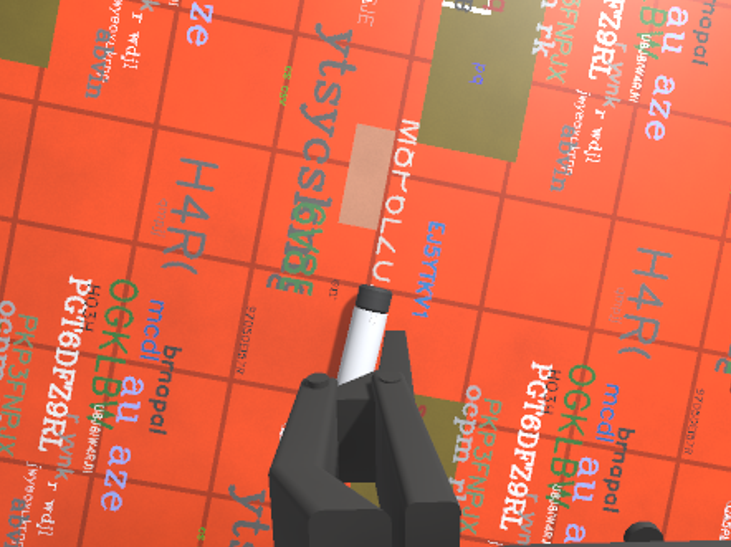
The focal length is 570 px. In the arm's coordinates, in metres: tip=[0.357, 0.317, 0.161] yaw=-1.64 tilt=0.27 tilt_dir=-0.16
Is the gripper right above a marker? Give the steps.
Marker: pixel (364, 332)
Spot straight below the gripper: (501, 329)
Offset right in the picture ≈ -0.056 m
Offset up in the picture ≈ 0.000 m
Picture right, in the arm's axes = (cos(yaw), sin(yaw)) = (cos(-1.64), sin(-1.64)) = (-0.069, -0.998)
Picture up, in the arm's axes = (-sin(yaw), cos(yaw)) = (0.998, -0.069)
Move = offset right × picture right + offset up × picture up = -0.056 × (-0.069, -0.998) + 0.000 × (0.998, -0.069) = (0.004, 0.056) m
Target = tip + move = (0.357, 0.317) + (0.004, 0.056) = (0.361, 0.373) m
Distance to move = √(0.004² + 0.056²) = 0.056 m
Lined up (within 0.02 m)? 0.056 ≥ 0.02, so no
